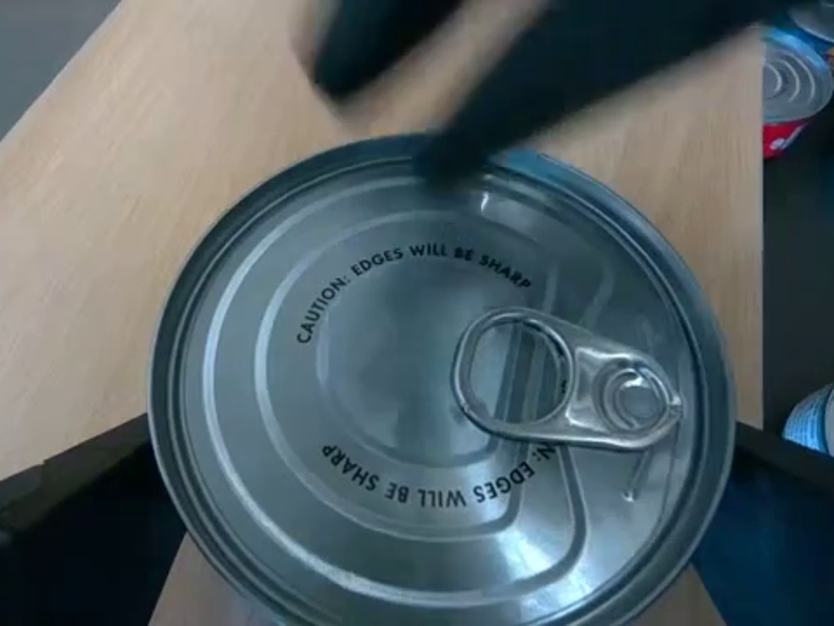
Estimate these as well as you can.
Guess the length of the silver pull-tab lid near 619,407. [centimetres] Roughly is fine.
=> 3 cm
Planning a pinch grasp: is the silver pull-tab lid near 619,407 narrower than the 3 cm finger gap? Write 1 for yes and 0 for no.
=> 1
